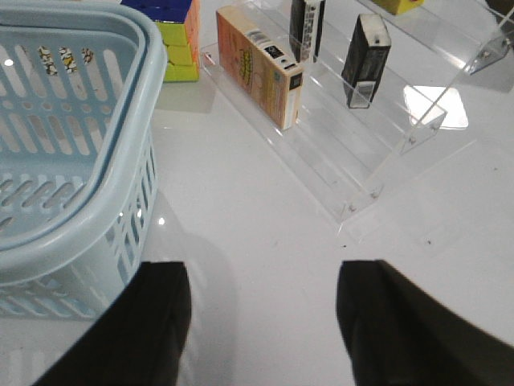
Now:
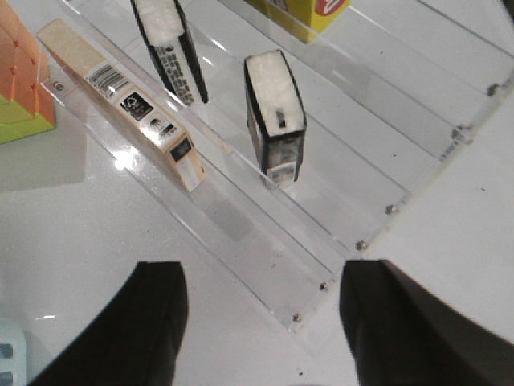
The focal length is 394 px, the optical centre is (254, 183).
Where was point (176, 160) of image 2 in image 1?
[290, 88]
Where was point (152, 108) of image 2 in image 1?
[283, 54]
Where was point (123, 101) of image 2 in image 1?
[266, 48]
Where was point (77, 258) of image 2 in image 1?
[197, 151]
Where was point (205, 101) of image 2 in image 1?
[314, 61]
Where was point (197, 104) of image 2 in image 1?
[309, 61]
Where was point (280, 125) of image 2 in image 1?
[376, 42]
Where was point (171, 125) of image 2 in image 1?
[294, 64]
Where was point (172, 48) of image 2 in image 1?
[314, 8]
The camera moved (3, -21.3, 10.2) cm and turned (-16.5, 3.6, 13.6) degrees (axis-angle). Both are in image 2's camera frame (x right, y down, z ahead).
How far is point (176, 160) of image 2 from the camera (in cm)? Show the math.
Same point in image 1: (290, 88)
Lens distortion: small
With the camera's turn undone = (290, 88) rotated by (16.5, -3.6, -13.6) degrees = (227, -47)
Parallax in y = -47 - 160 = -207 px
Pixels from centre = -47 - 183 = -230 px
Depth = (focal length * move down - pixels from centre * move ahead) / parallax = (394 * (-21.3) - (-230) * 10.2) / (-207) = (-8392.2 - (-2346)) / (-207) = -6046.2 / (-207) = 29.2 cm
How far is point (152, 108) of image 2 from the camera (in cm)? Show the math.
Same point in image 1: (283, 54)
Lens distortion: small
With the camera's turn undone = (283, 54) rotated by (16.5, -3.6, -13.6) degrees = (210, -89)
Parallax in y = -89 - 108 = -197 px
Pixels from centre = -89 - 183 = -272 px
Depth = (focal length * move down - pixels from centre * move ahead) / parallax = (394 * (-21.3) - (-272) * 10.2) / (-197) = (-8392.2 - (-2774.4)) / (-197) = -5617.8 / (-197) = 28.5 cm
